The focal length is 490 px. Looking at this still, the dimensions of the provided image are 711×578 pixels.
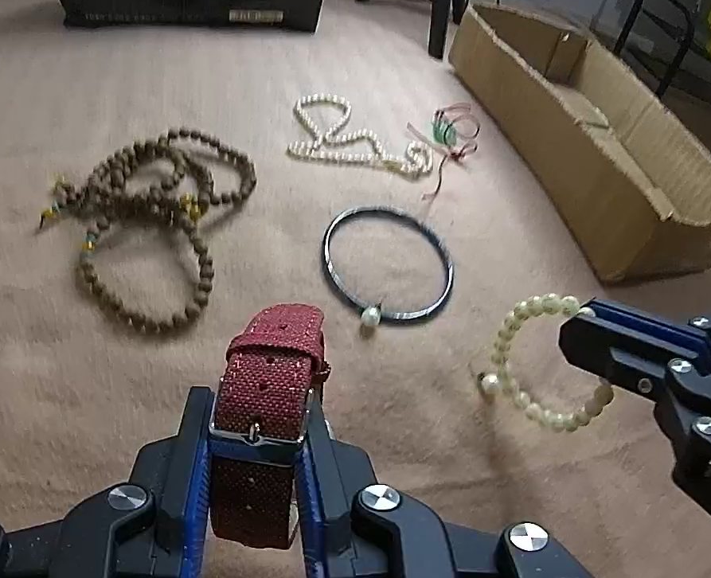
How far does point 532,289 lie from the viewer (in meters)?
0.263

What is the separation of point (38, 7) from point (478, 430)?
1.653 feet

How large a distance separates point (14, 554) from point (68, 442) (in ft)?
0.378

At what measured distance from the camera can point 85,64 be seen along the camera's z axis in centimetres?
29.6

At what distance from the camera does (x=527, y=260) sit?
275mm

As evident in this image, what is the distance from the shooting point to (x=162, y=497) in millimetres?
72

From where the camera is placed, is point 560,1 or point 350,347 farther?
point 560,1

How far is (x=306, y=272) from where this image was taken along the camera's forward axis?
231 millimetres

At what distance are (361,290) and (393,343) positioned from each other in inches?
1.20

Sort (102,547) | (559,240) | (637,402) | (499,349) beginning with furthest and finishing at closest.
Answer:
(559,240) > (637,402) > (499,349) > (102,547)

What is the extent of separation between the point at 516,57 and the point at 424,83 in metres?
0.091

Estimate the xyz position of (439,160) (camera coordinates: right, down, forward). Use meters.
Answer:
(0.057, -0.083, 0.312)

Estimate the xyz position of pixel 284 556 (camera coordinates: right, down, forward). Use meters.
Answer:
(-0.021, 0.097, 0.157)

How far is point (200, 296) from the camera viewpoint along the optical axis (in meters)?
0.203

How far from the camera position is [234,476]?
0.303ft

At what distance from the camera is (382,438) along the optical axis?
0.635ft

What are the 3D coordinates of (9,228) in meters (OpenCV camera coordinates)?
(-0.171, -0.031, 0.200)

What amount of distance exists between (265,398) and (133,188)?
18.6 cm

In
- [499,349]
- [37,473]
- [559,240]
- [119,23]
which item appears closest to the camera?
[37,473]

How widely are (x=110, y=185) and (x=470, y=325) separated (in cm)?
19.3

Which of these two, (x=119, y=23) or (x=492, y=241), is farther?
(x=119, y=23)

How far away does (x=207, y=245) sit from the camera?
226mm

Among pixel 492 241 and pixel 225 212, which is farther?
pixel 492 241
